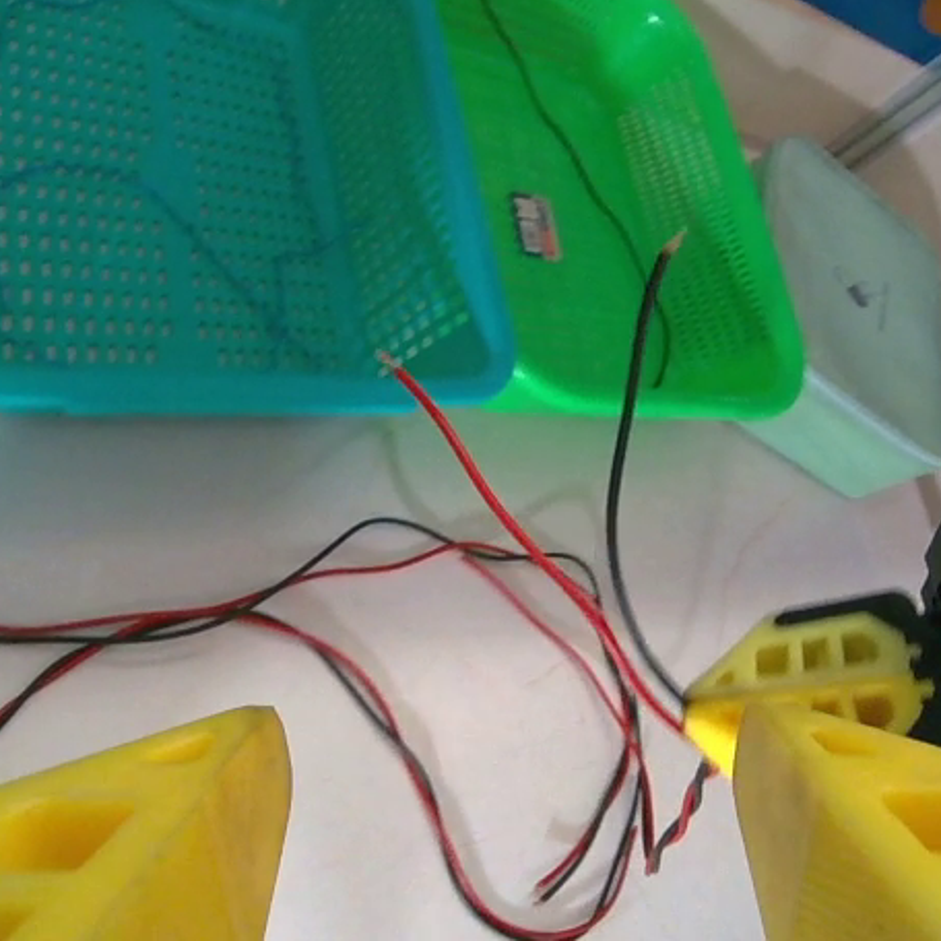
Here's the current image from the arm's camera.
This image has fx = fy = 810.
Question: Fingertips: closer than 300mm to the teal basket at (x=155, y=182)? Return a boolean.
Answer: false

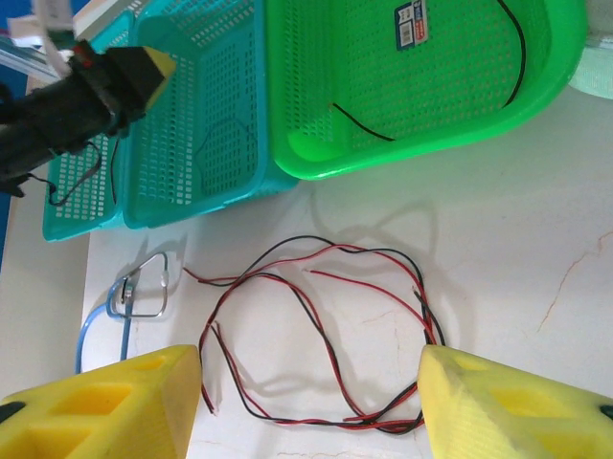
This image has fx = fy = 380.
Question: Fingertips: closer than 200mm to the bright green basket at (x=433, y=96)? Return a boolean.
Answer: false

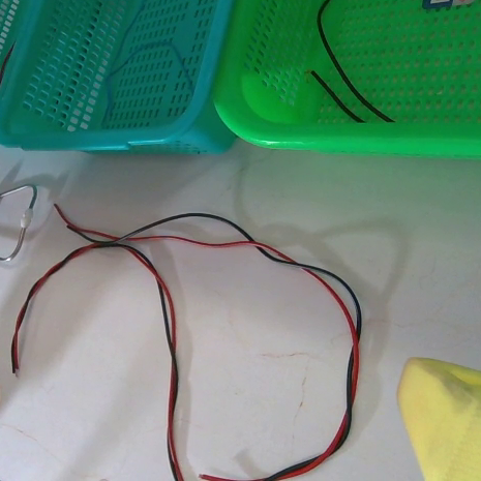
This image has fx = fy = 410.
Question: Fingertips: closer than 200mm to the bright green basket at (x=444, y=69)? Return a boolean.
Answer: false

